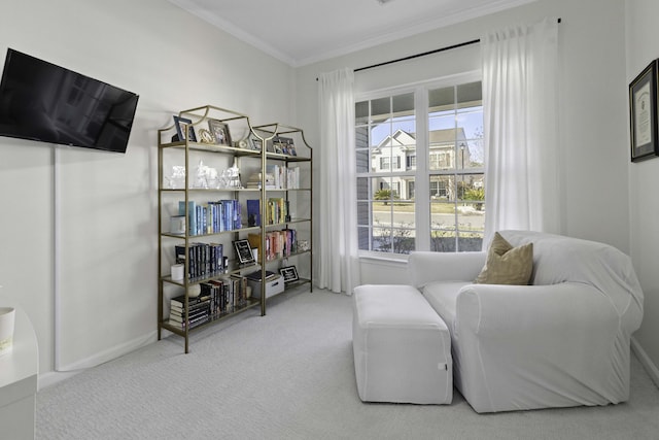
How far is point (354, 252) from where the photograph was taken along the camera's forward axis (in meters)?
3.87

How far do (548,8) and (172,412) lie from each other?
4007 mm

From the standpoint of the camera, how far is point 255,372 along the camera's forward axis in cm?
222

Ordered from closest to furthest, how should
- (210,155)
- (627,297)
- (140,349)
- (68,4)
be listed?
(627,297) → (68,4) → (140,349) → (210,155)

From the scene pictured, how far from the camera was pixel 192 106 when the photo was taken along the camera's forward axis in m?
3.02

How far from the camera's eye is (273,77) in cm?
400

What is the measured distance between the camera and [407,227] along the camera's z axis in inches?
146

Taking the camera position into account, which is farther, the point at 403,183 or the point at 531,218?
the point at 403,183

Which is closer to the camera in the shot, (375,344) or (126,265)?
(375,344)

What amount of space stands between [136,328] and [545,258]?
2939 millimetres

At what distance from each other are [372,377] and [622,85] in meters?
2.87

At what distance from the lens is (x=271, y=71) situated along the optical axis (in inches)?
156

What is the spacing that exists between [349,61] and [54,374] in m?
3.85

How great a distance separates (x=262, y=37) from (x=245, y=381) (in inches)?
132

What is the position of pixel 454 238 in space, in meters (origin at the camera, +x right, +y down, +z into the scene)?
(1.26, 0.19, 3.44)

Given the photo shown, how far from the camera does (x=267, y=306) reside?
352 cm

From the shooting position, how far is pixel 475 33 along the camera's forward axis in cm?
317

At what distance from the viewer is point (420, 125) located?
11.6 feet

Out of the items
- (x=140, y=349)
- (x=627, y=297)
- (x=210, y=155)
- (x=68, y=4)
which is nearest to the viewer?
(x=627, y=297)

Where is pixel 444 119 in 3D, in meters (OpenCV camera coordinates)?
(1.16, -1.02, 3.45)

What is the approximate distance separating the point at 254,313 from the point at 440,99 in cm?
283

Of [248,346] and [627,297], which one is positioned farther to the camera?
[248,346]

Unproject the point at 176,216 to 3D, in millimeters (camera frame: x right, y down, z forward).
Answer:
(-1240, -25, 2764)
